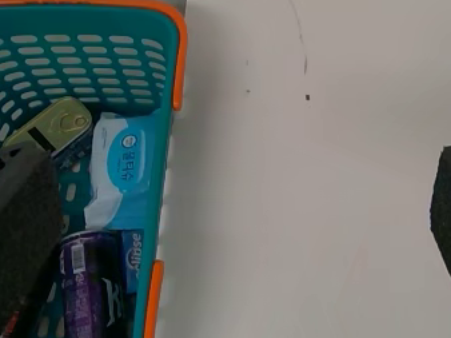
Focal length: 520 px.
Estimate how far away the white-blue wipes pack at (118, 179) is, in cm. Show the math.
Physical size ≈ 12.5 cm
Opposite edges: (113, 228), (126, 117)
Size in pixels = √((126 - 113)² + (228 - 117)²) = 112 px
Distance from the camera = focal length × physical size / size in pixels = 520 × 12.5 / 112 = 58.0 cm
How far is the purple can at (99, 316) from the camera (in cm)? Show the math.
Physical size ≈ 5.6 cm
Opposite edges: (64, 319), (125, 314)
Size in pixels = √((125 - 64)² + (319 - 314)²) = 61 px
Distance from the camera = focal length × physical size / size in pixels = 520 × 5.6 / 61 = 47.7 cm
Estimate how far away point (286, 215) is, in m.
0.449
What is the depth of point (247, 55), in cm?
52.5
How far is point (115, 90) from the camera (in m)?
0.612
